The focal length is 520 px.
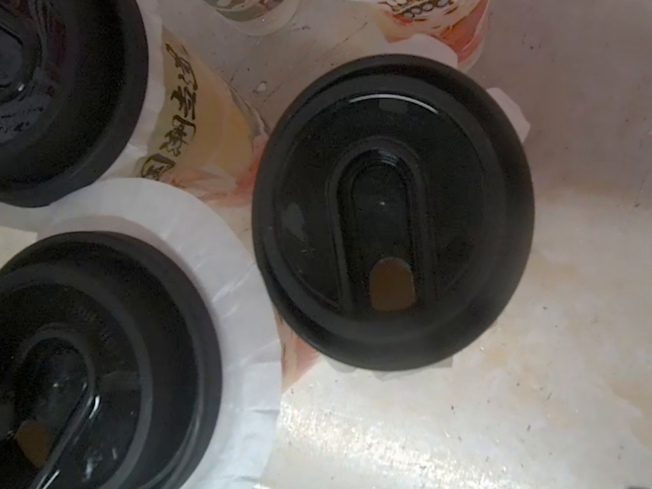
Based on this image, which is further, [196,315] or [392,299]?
[196,315]

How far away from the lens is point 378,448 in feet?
1.082

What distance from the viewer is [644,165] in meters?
0.289

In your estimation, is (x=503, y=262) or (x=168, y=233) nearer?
(x=503, y=262)

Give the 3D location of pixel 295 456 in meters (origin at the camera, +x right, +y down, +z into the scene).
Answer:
(-0.017, 0.130, 0.346)

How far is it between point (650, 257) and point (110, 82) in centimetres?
29.0

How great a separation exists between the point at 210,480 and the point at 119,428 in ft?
0.104

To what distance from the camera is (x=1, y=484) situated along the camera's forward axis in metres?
0.170

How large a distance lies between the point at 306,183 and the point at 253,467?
84mm

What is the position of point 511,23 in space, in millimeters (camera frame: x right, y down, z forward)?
(120, -132, 317)

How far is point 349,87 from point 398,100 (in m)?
0.015

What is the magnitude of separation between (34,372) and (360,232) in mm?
110

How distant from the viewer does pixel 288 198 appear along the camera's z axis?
15.7 cm

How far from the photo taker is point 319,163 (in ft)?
0.507

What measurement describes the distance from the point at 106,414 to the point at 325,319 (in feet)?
0.237

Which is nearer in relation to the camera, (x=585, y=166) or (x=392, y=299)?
(x=392, y=299)

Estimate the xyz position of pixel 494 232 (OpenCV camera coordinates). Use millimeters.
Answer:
(47, -3, 138)

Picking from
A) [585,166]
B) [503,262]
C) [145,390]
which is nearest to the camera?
[503,262]

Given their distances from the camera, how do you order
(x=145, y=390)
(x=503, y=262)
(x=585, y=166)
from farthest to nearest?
(x=585, y=166) > (x=145, y=390) > (x=503, y=262)

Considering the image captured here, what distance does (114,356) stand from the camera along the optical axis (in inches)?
6.51

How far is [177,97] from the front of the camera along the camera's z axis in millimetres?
219

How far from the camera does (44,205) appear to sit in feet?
0.654

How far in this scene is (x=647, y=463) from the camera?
0.924 ft
